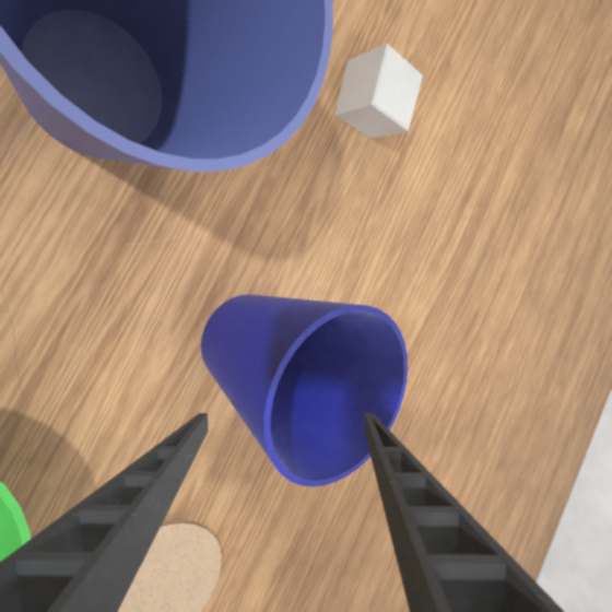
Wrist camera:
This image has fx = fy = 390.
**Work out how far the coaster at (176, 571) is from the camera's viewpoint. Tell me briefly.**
Approximately 24.9 cm.

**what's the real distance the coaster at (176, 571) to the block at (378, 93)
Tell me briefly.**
Estimated: 32.3 cm.

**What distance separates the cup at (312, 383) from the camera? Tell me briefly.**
It's roughly 23.7 cm from the lens.

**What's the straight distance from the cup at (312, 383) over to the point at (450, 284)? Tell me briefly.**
Roughly 20.7 cm.

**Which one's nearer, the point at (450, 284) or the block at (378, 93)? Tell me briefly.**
It's the block at (378, 93).

